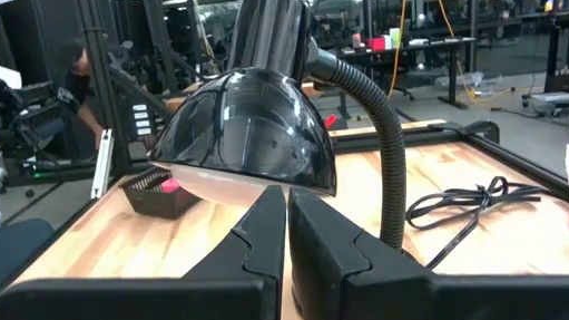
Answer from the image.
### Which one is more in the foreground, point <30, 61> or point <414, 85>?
point <30, 61>

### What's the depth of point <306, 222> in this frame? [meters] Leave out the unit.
0.09

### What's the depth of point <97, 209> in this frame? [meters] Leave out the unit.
0.63

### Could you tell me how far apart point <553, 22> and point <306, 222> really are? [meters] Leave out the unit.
4.46

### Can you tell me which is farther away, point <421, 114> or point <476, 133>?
point <421, 114>

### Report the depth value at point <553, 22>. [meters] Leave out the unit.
3.52

